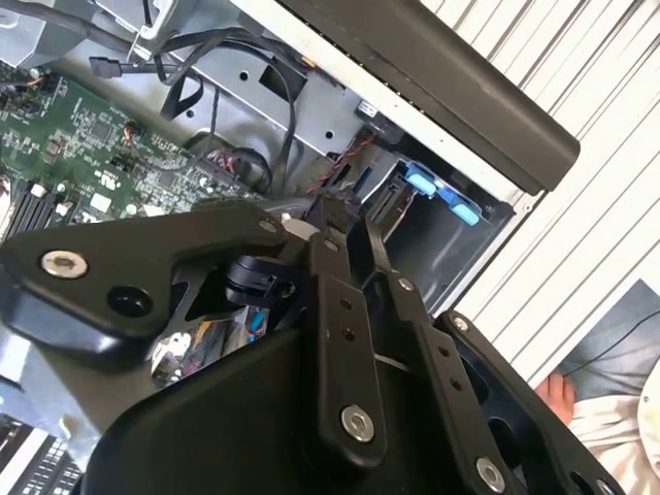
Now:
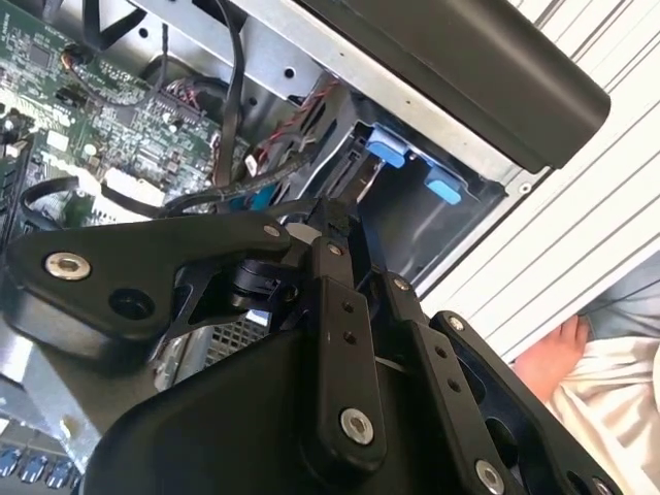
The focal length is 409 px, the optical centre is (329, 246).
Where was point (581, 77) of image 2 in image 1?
[557, 127]
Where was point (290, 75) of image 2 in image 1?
[330, 136]
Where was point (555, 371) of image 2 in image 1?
hidden
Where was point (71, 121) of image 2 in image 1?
[117, 185]
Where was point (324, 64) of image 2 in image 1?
[383, 112]
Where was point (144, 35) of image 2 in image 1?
[191, 116]
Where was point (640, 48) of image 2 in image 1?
[579, 130]
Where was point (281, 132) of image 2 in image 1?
[316, 186]
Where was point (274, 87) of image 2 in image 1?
[317, 145]
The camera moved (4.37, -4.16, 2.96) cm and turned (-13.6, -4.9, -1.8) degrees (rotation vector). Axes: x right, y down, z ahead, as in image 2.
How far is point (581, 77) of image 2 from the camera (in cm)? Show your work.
Match in image 1: (557, 127)
Lens distortion: small
Without the rotation = (557, 127) rotated by (13.6, 4.9, 1.8) degrees = (640, 10)
Shift in y = 10 − 77 = -67 px
Pixels from centre = 10 − 246 = -236 px
Depth = (focal length × move down − pixels from centre × move ahead) ÷ shift = (409 × (-4.16) − (-236) × 2.96) ÷ (-67) = (-1701.44 − (-698.56)) ÷ (-67) = -1002.88 ÷ (-67) = 15.0 cm
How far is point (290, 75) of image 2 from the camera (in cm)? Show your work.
Match in image 1: (330, 136)
Lens distortion: small
Without the rotation = (330, 136) rotated by (13.6, 4.9, 1.8) degrees = (373, 22)
Shift in x = 373 − 290 = 83 px
Pixels from centre = 373 − 329 = 44 px
Depth = (focal length × move right − pixels from centre × move ahead) ÷ shift = (409 × 4.37 − 44 × 2.96) ÷ 83 = (1787.33 − 130.24) ÷ 83 = 1657.09 ÷ 83 = 20.0 cm
